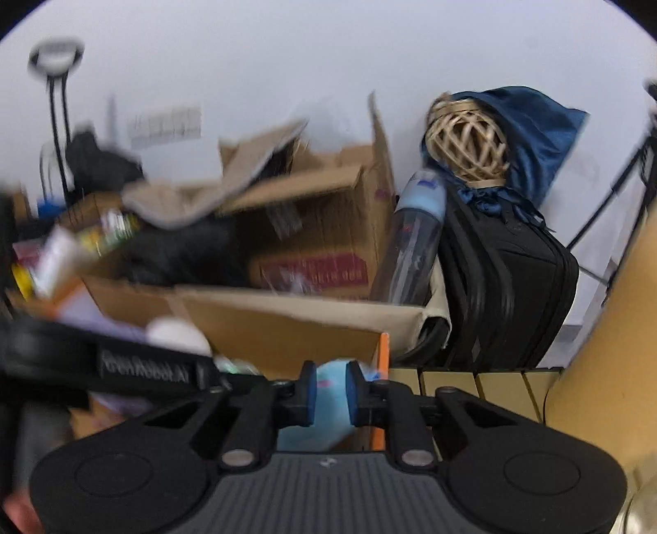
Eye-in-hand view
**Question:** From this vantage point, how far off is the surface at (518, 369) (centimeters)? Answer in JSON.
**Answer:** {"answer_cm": 27.4}

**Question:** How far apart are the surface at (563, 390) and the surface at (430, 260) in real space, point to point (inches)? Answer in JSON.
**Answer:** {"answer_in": 8.9}

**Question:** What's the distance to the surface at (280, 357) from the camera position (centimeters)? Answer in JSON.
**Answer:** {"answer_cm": 25.6}

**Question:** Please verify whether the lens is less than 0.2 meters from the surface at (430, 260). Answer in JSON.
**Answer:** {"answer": false}

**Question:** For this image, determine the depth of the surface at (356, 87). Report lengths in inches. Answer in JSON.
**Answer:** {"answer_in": 23.7}

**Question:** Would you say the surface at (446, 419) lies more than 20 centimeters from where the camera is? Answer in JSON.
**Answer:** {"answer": false}

